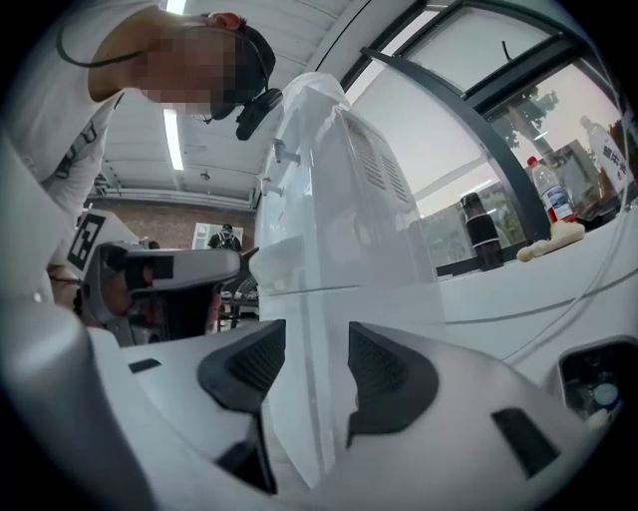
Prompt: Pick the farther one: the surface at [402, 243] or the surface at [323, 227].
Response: The surface at [402, 243]

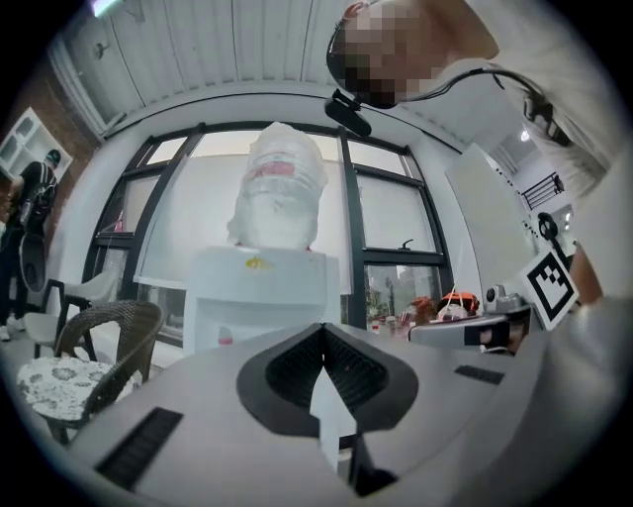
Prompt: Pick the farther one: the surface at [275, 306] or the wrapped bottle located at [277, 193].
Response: The wrapped bottle located at [277, 193]

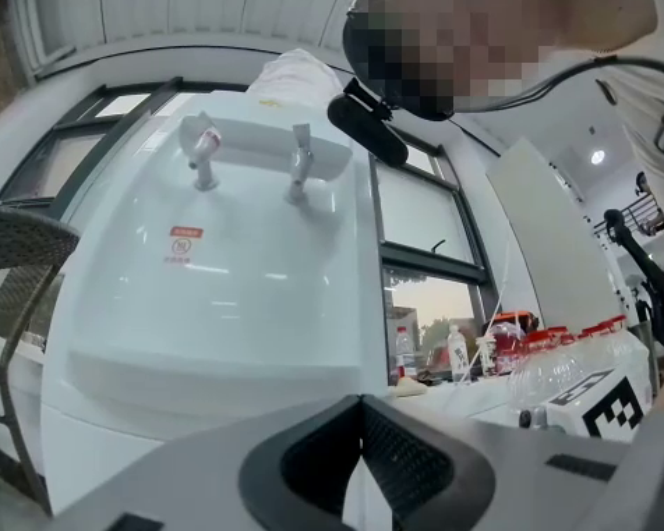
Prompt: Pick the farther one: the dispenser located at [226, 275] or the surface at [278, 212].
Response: The surface at [278, 212]

